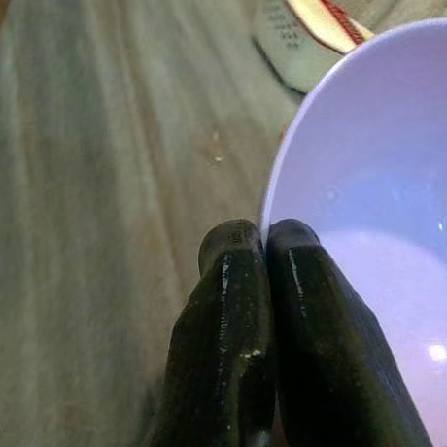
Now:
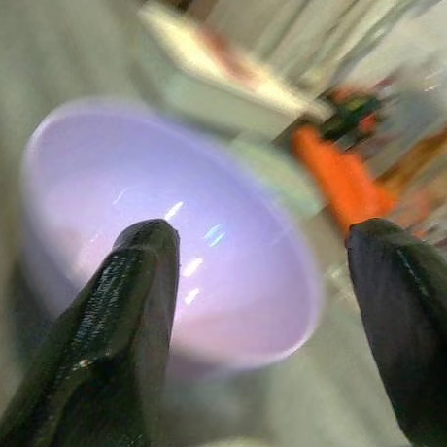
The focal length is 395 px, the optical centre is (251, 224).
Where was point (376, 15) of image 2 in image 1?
out of view
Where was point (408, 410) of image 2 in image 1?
on the gripper
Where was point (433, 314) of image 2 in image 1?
on the gripper
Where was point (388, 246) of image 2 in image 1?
on the gripper
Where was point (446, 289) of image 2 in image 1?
on the gripper
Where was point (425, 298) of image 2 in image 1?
on the gripper
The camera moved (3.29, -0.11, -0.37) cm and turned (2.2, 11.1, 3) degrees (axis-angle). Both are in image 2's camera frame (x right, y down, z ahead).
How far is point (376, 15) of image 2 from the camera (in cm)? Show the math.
Same point in image 1: out of view, so can't triangulate
Estimated depth ≈ 78.2 cm
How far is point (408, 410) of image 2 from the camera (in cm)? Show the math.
Same point in image 1: it moves with the camera, so can't triangulate
Estimated depth ≈ 7.2 cm
